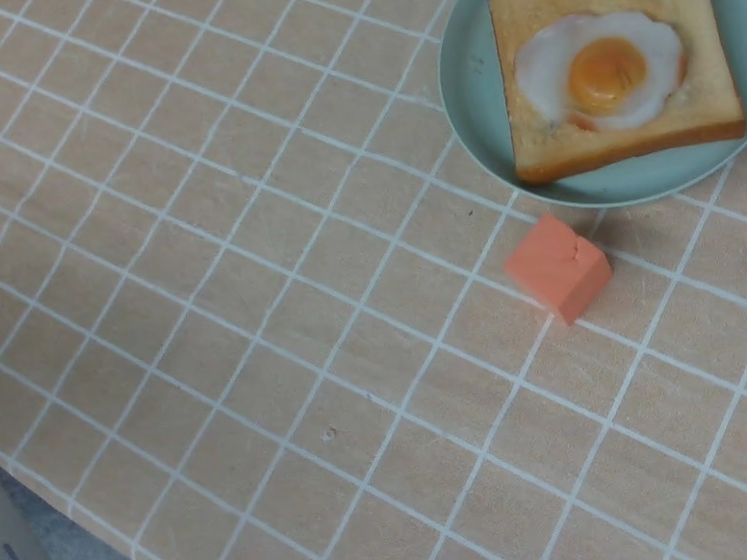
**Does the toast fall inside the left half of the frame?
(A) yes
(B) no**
B

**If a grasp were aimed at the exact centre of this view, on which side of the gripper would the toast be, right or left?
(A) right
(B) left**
A

